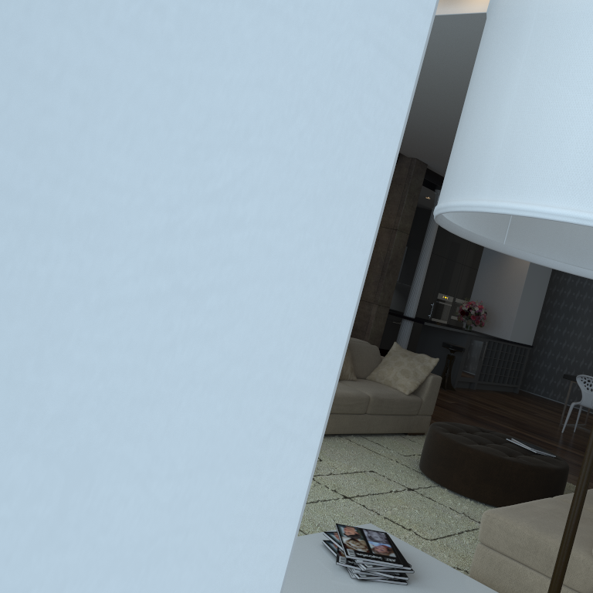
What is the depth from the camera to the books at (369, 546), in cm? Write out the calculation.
Edges: (336, 524), (410, 568)
Real size across the view ≈ 33.1 cm
Size in the image = √((410 - 336)² + (568 - 524)²) = 86 px
Focal length ≈ 680 px
Depth = focal length · real size / size in the image = 680 · 33.1 / 86 = 261.7 cm
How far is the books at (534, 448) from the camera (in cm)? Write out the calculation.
Edges: (506, 438), (553, 458)
Real size across the view ≈ 37.9 cm
Size in the image = √((553 - 506)² + (458 - 438)²) = 51 px
Depth = focal length · real size / size in the image = 680 · 37.9 / 51 = 505.3 cm
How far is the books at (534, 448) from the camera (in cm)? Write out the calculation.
Edges: (506, 438), (554, 457)
Real size across the view ≈ 38.3 cm
Size in the image = √((554 - 506)² + (457 - 438)²) = 52 px
Depth = focal length · real size / size in the image = 680 · 38.3 / 52 = 500.8 cm
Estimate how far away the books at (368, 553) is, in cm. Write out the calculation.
Edges: (324, 533), (412, 570)
Real size across the view ≈ 36.8 cm
Size in the image = √((412 - 324)² + (570 - 533)²) = 95 px
Depth = focal length · real size / size in the image = 680 · 36.8 / 95 = 263.4 cm
